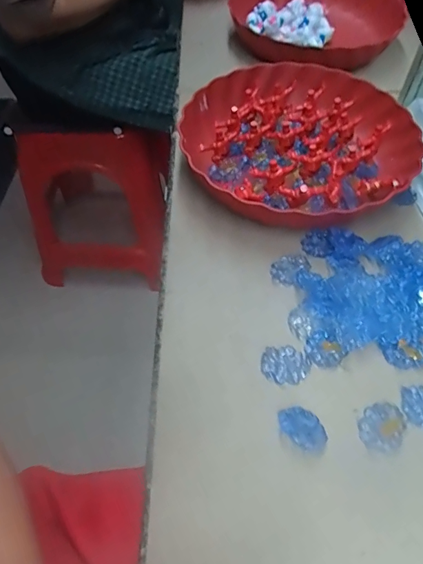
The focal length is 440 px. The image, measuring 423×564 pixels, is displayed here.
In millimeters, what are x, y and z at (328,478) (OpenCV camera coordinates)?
(82, 138, 307)

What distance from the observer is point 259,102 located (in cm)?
48.9

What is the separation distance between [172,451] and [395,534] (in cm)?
15.9

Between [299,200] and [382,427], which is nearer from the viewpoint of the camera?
[382,427]

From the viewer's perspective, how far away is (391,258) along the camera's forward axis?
399 mm

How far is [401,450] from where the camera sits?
0.313 metres

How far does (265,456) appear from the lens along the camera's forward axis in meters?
0.314

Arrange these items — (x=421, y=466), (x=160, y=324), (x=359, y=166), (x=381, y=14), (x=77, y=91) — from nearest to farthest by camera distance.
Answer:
(x=421, y=466) < (x=160, y=324) < (x=359, y=166) < (x=381, y=14) < (x=77, y=91)

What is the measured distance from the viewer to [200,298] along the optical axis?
0.393 metres

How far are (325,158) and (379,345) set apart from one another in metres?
0.192

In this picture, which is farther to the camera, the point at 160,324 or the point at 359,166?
the point at 359,166

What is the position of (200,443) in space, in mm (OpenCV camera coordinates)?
(-8, 118, 320)

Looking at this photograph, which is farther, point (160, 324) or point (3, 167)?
point (3, 167)

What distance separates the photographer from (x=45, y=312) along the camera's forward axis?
1.292m

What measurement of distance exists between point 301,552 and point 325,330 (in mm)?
160

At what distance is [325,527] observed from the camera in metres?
0.294

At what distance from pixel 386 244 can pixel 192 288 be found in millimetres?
185

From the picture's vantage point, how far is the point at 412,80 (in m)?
0.484

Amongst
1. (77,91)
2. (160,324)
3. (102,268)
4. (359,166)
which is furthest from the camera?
(102,268)

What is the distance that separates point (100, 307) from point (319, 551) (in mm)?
1088

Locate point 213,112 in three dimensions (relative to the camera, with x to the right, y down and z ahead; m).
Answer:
(0.002, -0.196, 0.504)

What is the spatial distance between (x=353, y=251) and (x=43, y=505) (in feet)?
1.203

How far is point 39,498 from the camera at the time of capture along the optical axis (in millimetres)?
400
